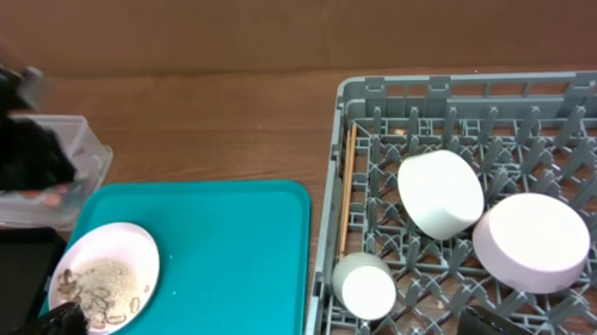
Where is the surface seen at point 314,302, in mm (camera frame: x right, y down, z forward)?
(17, 152, 432)

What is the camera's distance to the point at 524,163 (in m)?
0.564

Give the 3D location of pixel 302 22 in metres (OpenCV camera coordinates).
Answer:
(0.006, -0.266, 0.720)

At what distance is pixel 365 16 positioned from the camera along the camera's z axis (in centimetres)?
69.1

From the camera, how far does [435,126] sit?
0.659m

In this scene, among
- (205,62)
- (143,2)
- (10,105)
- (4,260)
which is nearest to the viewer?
(10,105)

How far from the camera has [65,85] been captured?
3.055ft

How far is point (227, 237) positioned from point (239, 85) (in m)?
0.356

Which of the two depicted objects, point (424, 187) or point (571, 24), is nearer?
point (424, 187)

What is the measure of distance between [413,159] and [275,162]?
0.829 ft

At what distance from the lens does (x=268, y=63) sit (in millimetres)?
812

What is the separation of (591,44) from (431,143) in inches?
12.30

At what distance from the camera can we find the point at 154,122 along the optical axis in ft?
2.607

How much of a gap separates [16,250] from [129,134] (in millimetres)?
301

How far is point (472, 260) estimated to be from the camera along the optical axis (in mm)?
520

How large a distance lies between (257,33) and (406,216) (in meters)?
0.445

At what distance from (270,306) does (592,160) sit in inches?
18.88

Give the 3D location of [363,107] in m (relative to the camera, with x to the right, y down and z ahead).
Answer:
(0.107, -0.099, 0.661)

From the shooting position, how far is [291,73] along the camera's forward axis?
81.4 centimetres

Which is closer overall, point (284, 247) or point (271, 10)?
point (284, 247)

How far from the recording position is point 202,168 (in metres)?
0.701

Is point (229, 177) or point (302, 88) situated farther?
point (302, 88)

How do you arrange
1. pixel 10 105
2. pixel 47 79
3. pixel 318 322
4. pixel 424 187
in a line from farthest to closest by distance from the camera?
pixel 47 79
pixel 424 187
pixel 318 322
pixel 10 105
